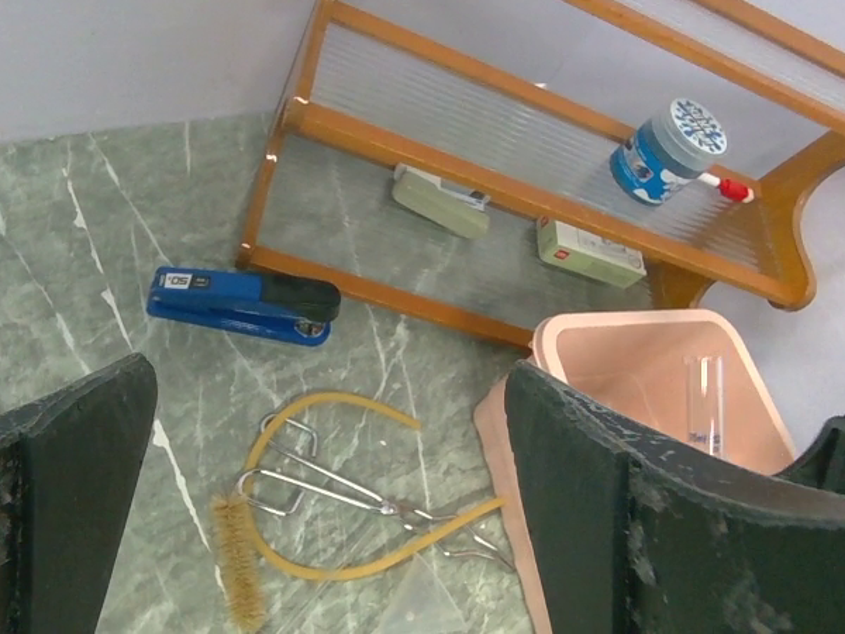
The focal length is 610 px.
After mirroring the image left-to-right, on which side of the gripper, right or left, would the blue stapler sit?
Answer: right
Nudging the blue stapler sideways with fingers on its left side in the camera's view: toward the gripper or away from the gripper?
Answer: toward the gripper
